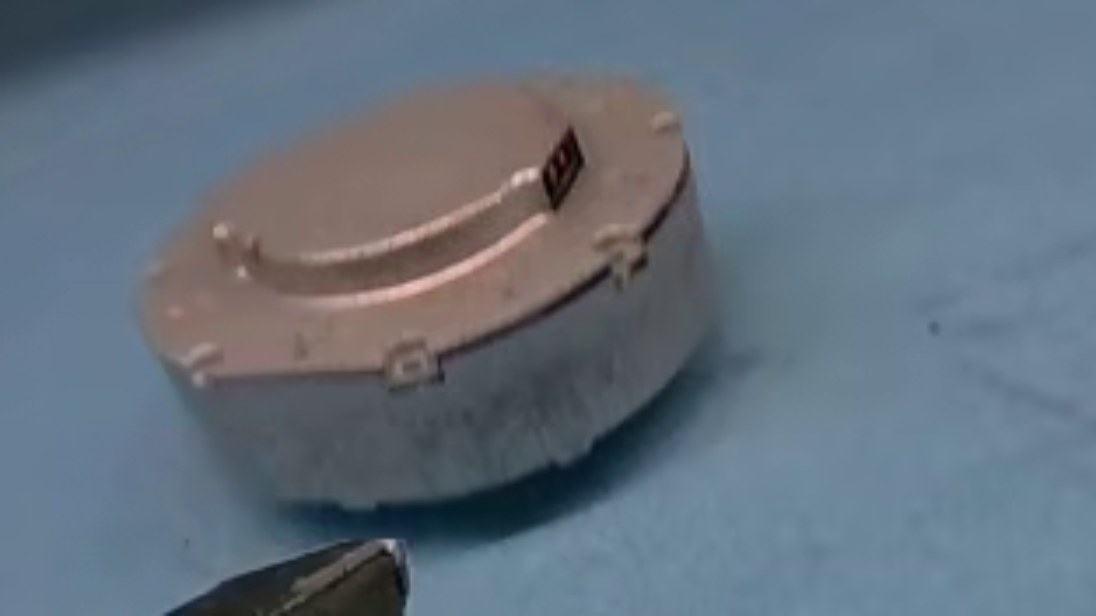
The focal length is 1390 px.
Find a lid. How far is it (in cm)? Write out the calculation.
Location: (393, 239)
Edges: (159, 353), (674, 115)
Size in the image = √((674 − 159)² + (353 − 115)²) = 567 px
True size ≈ 9.7 cm
Depth = focal length × true size / size in the image = 1390 × 9.7 / 567 = 23.8 cm
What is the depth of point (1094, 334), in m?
0.248
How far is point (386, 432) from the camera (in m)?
0.219
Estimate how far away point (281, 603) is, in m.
0.086
